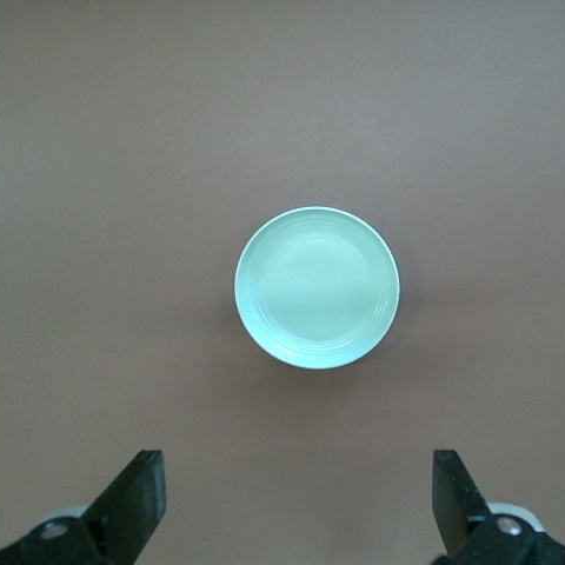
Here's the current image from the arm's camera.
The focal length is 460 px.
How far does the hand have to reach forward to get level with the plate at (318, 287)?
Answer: 408 mm
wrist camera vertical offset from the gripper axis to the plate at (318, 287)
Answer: 26 mm up
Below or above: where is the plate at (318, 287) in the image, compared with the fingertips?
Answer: above
